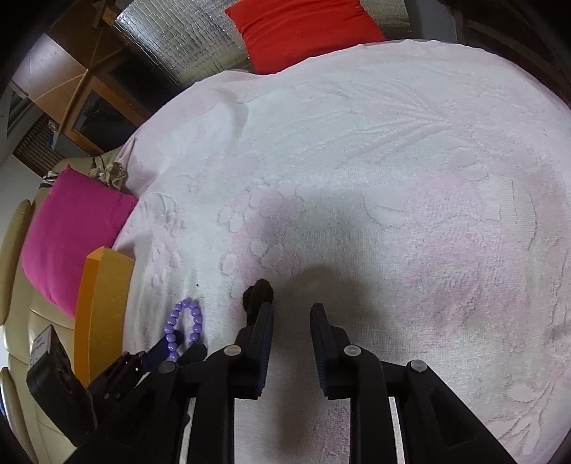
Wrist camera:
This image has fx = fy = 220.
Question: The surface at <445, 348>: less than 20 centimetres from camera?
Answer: Yes.

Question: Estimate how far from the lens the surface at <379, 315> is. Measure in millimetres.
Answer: It's roughly 125 millimetres from the lens.

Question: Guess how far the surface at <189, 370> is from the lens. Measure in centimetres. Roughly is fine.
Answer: 7 centimetres, roughly.

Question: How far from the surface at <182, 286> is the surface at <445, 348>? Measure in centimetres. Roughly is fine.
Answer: Looks like 25 centimetres.

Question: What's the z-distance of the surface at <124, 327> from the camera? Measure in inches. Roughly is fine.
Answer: 10 inches.

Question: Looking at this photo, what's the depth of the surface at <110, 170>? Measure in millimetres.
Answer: 420 millimetres or so.

